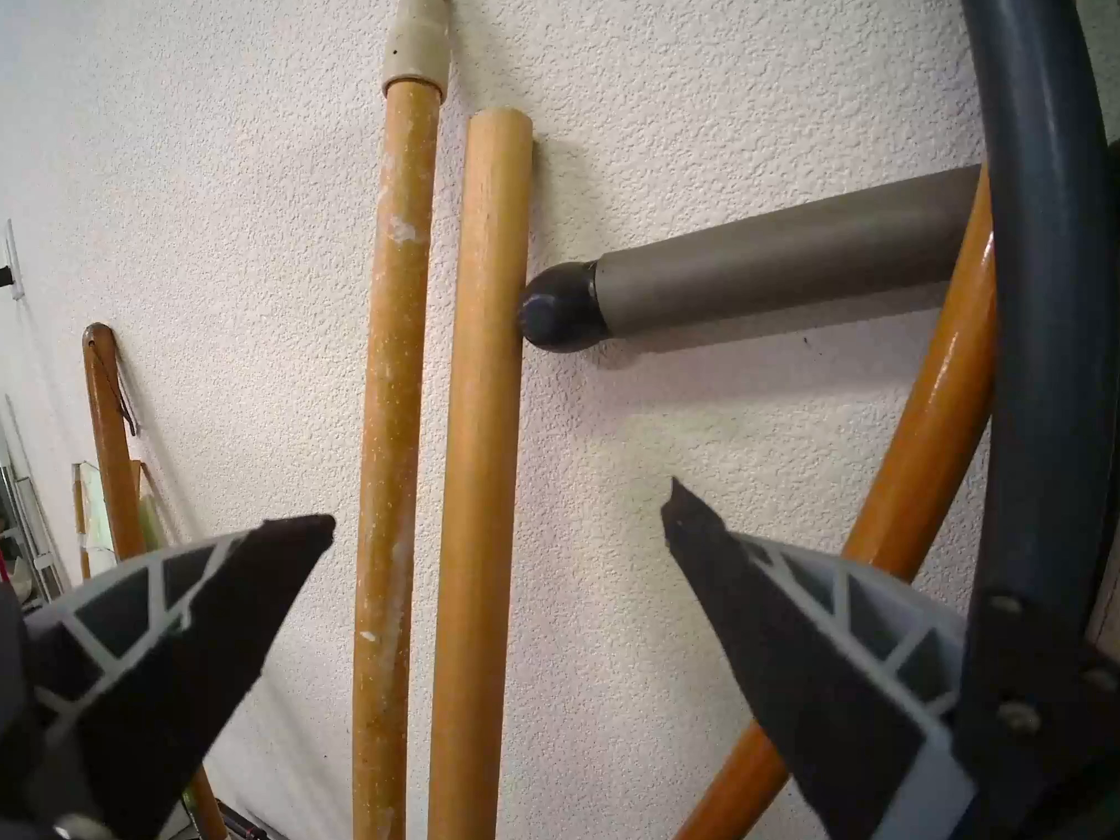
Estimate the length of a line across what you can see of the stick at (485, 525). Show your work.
Actual size ~ 2.8 cm
Edge pixels: (442, 523), (512, 527)
Apparent size = sqrt((512 - 442)**2 + (527 - 523)**2) = 70 px
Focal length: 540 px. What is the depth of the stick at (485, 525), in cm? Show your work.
Depth = focal length * actual size / apparent size = 540 * 2.8 / 70 = 21.6 cm
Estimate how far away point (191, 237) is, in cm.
41.5
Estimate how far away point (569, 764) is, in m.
0.34
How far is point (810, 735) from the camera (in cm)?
6.5
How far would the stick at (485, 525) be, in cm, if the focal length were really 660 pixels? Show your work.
Depth = focal length * actual size / apparent size = 660 * 2.8 / 70 = 26.4 cm
